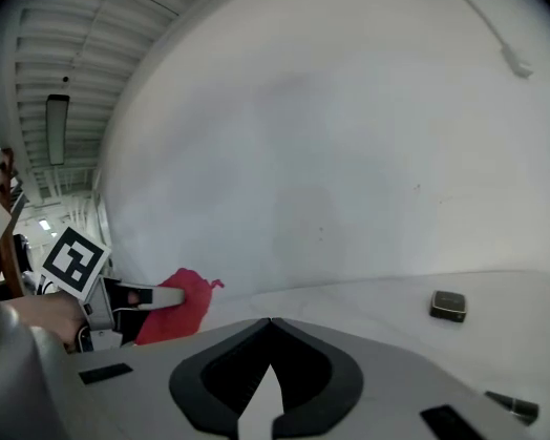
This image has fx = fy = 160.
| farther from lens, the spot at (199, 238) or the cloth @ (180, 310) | the spot at (199, 238) |
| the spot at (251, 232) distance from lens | 47.7 cm |
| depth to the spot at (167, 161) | 60.6 cm |
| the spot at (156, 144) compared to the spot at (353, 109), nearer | the spot at (353, 109) |
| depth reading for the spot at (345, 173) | 35.0 cm |
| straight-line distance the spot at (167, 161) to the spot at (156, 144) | 14.6 cm |
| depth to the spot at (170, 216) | 64.7 cm |
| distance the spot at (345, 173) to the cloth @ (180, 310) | 42.0 cm |
